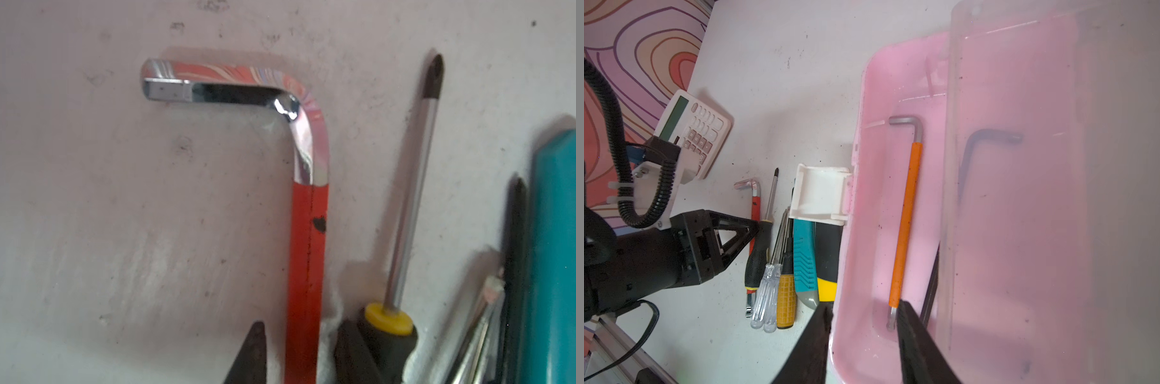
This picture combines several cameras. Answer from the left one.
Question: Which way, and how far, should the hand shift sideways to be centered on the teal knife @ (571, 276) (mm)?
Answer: I'd say 87 millimeters to the right.

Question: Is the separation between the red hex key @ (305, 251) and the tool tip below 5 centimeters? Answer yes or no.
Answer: yes

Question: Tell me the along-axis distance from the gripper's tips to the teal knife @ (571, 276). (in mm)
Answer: 12 millimeters.

